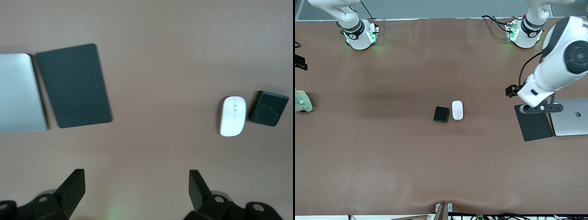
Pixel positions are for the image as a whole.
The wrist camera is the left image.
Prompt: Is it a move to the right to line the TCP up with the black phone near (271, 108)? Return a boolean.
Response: true

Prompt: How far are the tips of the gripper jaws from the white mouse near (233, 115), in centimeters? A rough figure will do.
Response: 37 cm

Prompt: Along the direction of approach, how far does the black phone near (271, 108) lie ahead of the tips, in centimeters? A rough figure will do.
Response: 30 cm

